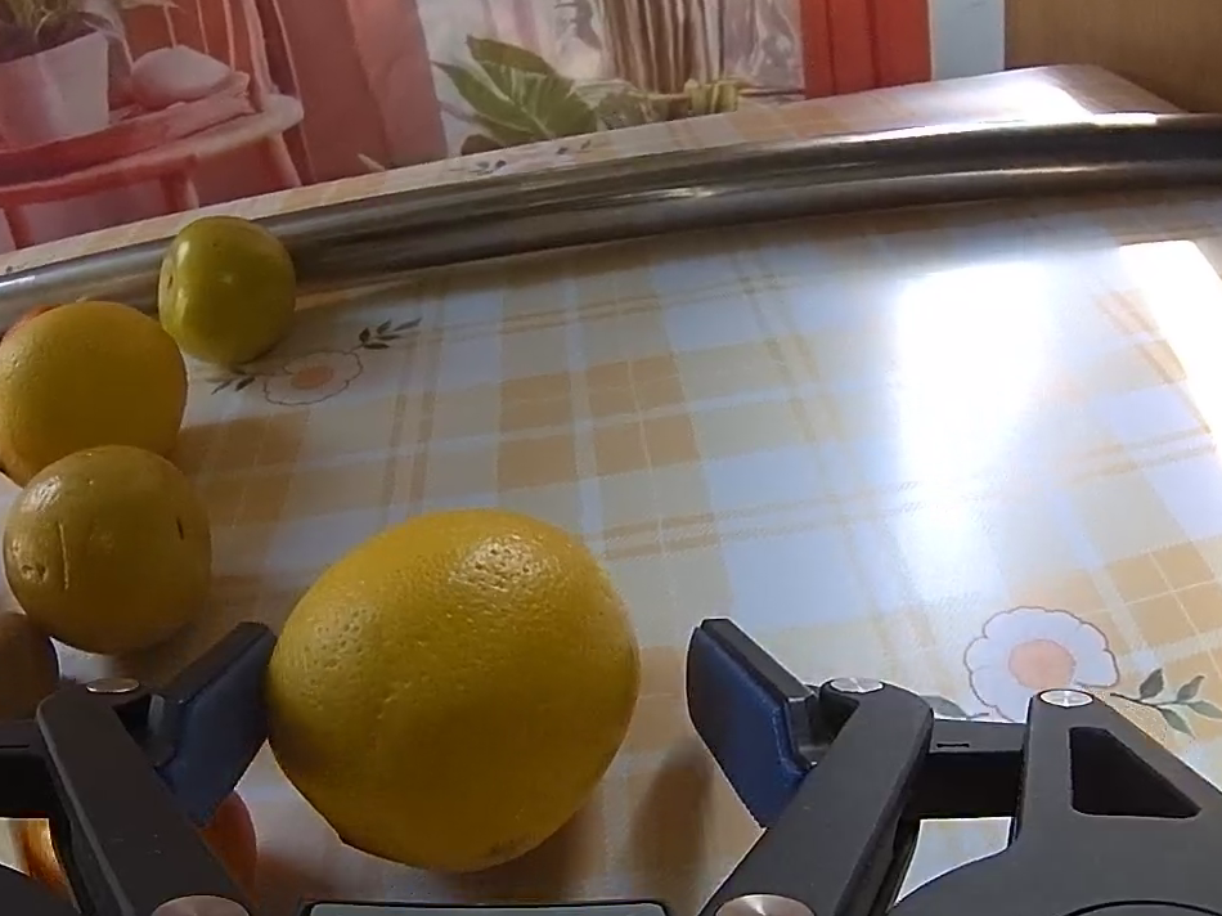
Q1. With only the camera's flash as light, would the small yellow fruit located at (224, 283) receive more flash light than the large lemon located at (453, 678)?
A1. no

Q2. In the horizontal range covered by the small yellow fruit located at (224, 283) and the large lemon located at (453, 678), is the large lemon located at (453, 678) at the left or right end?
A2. right

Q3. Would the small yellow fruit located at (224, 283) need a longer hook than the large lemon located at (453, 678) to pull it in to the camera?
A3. yes

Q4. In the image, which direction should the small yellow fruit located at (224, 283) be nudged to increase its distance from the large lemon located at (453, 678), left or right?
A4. left

